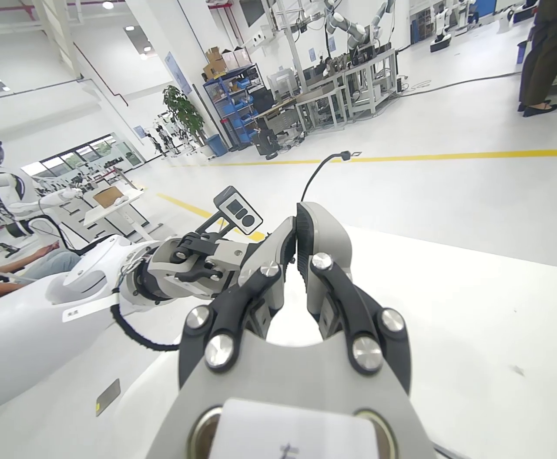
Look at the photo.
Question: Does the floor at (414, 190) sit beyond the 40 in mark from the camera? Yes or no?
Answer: yes

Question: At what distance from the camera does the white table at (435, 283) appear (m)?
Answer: about 0.338 m

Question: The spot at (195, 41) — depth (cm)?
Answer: about 410.5 cm

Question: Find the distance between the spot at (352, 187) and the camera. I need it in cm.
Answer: about 195.0 cm

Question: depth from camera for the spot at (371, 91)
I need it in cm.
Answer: about 322.0 cm

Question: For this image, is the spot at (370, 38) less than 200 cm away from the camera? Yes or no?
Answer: no

